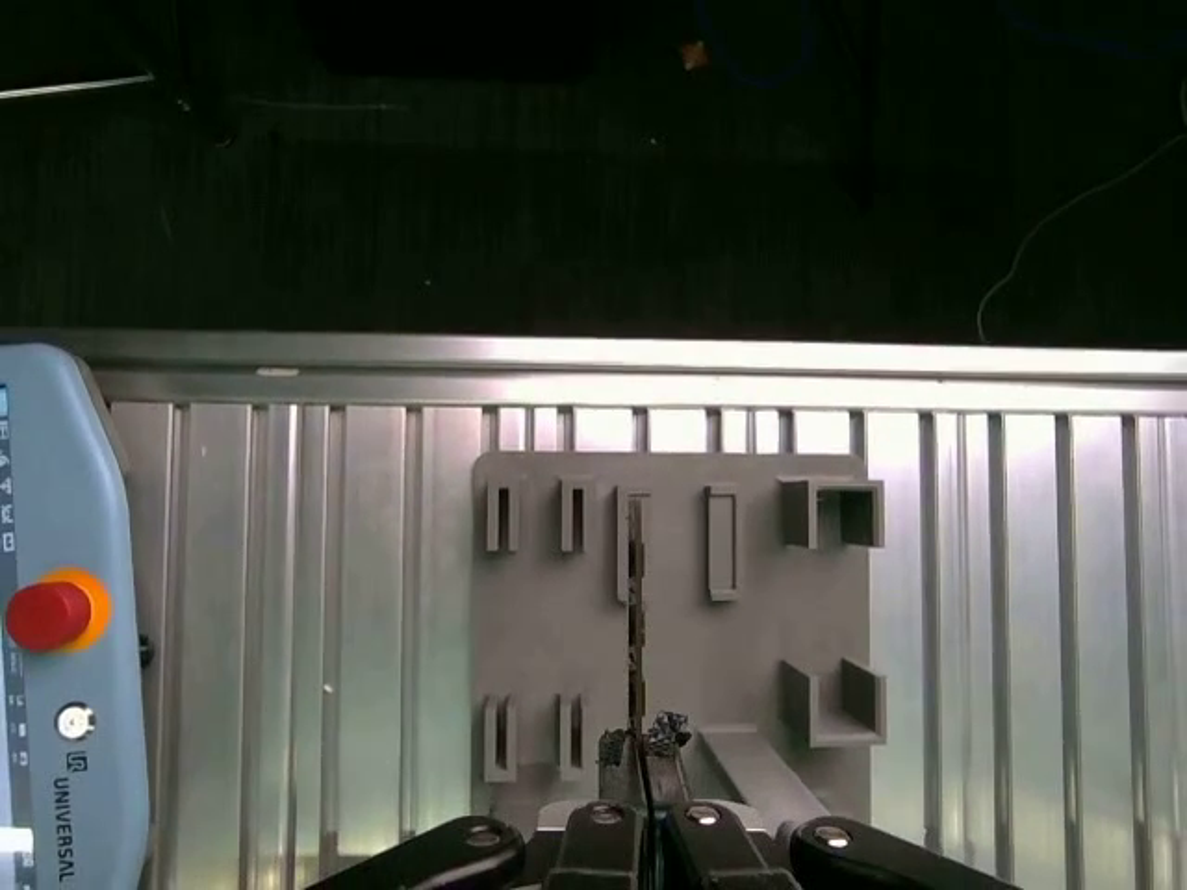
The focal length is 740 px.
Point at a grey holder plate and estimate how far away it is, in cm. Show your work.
Location: (755, 584)
Edge pixels: (474, 641), (869, 638)
Size in pixels = √((869 - 474)² + (641 - 638)²) = 395 px
True size ≈ 20.6 cm
Distance from the camera = focal length · true size / size in pixels = 740 · 20.6 / 395 = 38.6 cm
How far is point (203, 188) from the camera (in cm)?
116.4
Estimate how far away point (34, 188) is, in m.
1.15
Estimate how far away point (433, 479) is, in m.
0.38
